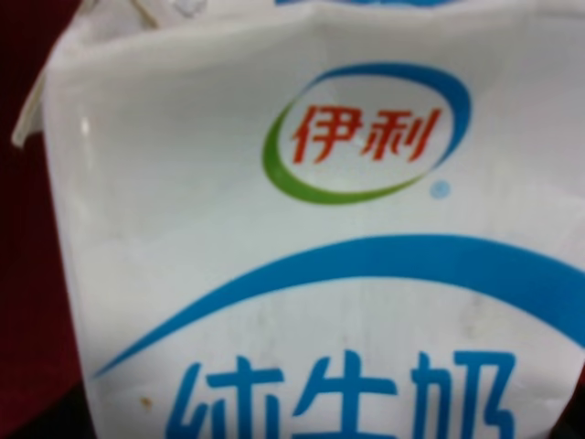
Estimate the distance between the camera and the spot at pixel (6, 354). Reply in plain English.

I'd say 9.2 inches.

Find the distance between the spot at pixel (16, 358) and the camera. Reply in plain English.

9.3 inches, roughly.

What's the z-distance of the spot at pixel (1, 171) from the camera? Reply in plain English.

Close to 8.5 inches.

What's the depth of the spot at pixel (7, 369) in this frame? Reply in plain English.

About 9.3 inches from the camera.

